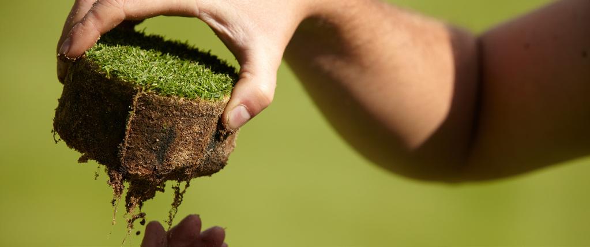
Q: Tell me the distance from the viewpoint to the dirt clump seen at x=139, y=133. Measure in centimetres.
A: approx. 49.7 centimetres
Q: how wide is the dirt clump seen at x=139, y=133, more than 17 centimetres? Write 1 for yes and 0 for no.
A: 0
